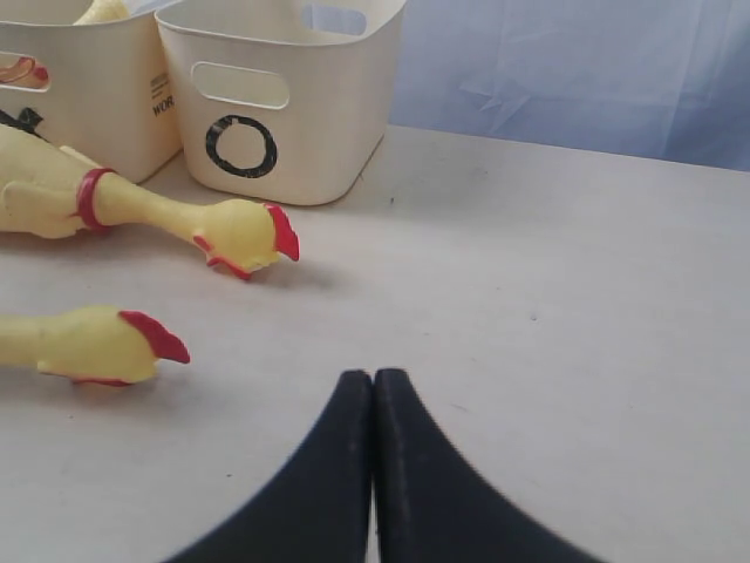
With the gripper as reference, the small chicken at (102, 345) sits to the left.
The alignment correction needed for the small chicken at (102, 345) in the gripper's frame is 5.4 inches left and 2.9 inches down.
